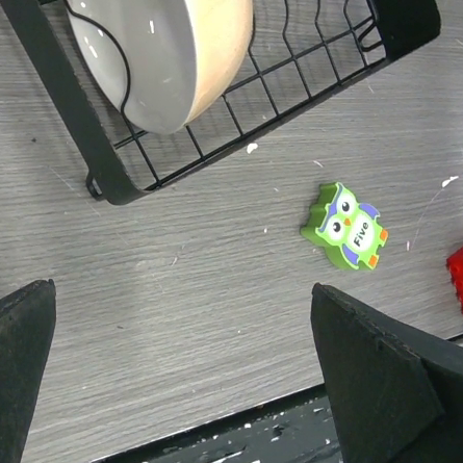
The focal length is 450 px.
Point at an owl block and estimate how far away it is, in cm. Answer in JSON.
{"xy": [343, 229], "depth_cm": 35.2}
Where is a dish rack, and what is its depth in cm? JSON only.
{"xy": [331, 33], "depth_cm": 35.9}
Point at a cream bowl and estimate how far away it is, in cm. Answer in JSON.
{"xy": [178, 30], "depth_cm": 19.1}
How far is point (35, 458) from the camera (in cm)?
26.4
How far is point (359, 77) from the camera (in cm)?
35.3
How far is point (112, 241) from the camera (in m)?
0.289
